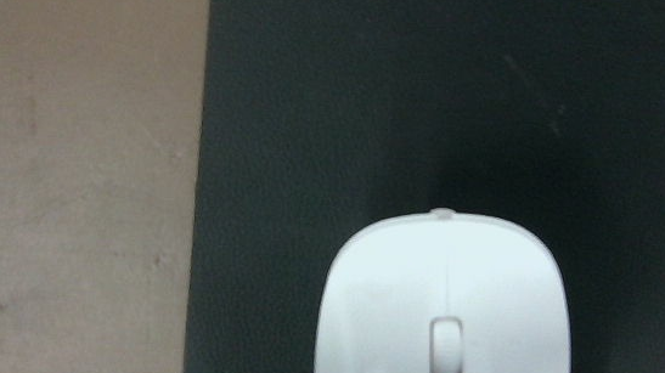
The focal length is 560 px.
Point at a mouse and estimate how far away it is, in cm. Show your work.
Location: (444, 355)
Edge pixels: (315, 348), (569, 348)
Span in the image = 569 − 315 = 254 px
Actual span ≈ 5.6 cm
Distance = focal length × actual span ÷ span in the image = 560 × 5.6 ÷ 254 = 12.3 cm
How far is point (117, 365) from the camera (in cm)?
17.1
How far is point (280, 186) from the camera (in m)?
0.162
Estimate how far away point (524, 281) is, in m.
0.124
